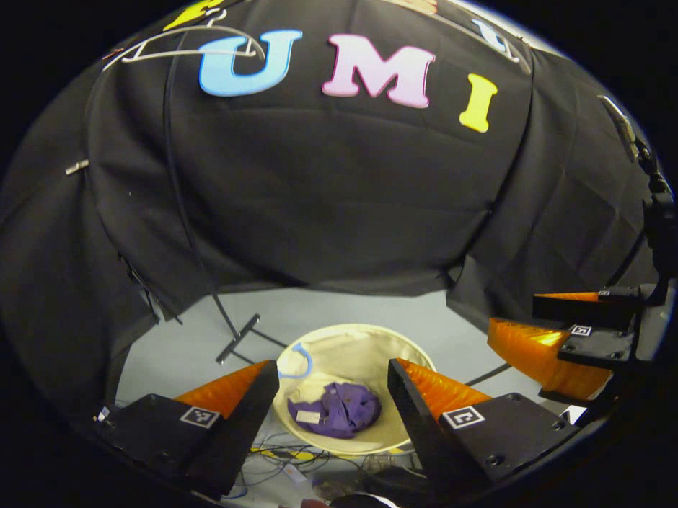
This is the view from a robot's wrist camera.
Is the point at (312,134) further back in the scene than the point at (302,328)? Yes or no? -> no
Is the point at (446,370) further back in the scene than the point at (254,150)? Yes or no? -> yes
Is the point at (528,255) further back in the scene than the point at (266,145)? Yes or no? -> yes
what depth is the point at (151,323) at
No need to be exact. -> The point at (151,323) sits about 819 mm away.
Can you estimate how far the point at (528,255) is from the point at (312,134)? No need to be exact. -> Around 1022 mm.
Give the 3D distance separating the point at (151,323) and the point at (446,370). No need to be exact. -> That's roughly 1484 mm.
